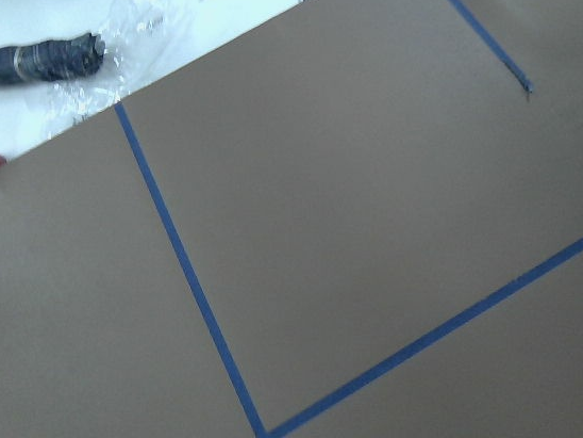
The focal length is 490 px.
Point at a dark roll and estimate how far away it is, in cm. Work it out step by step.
Location: (37, 59)
Edges: (38, 43), (44, 81)
Span in the image = sqrt((44 - 38)^2 + (81 - 43)^2) = 38 px
Physical span ≈ 5.5 cm
Distance = focal length * physical span / span in the image = 490 * 5.5 / 38 = 70.9 cm
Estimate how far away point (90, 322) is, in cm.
49.6
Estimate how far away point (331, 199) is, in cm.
51.1
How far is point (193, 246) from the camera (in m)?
0.511
